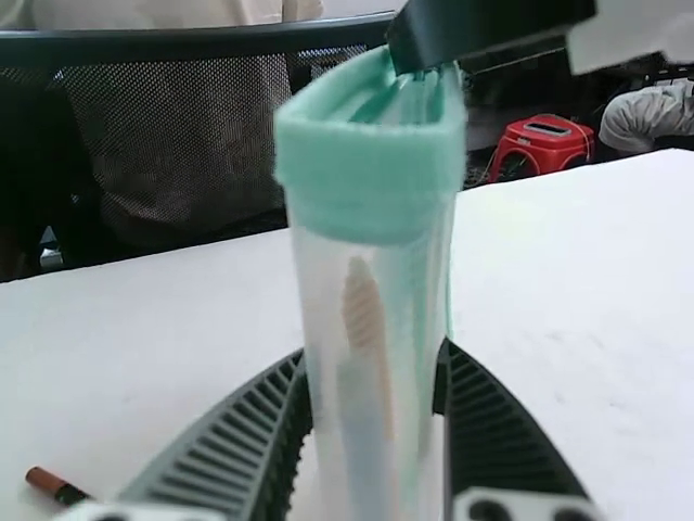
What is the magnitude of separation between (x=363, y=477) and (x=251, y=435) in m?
0.037

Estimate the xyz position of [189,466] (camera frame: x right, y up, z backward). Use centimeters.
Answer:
(-2.9, -3.8, -8.9)

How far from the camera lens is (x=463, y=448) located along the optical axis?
9.1cm

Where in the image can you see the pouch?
(369, 175)

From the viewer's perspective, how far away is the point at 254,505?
0.276 feet

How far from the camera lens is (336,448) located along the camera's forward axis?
4.63 inches

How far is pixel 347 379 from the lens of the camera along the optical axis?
10.5cm

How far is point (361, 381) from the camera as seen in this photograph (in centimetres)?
10.5

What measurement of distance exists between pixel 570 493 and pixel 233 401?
0.216 feet

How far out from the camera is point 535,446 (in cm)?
9.0

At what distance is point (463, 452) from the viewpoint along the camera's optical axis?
9.0 cm

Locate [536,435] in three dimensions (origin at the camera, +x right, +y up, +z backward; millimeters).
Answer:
(35, -34, -93)

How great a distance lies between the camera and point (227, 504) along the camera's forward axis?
8.4 centimetres
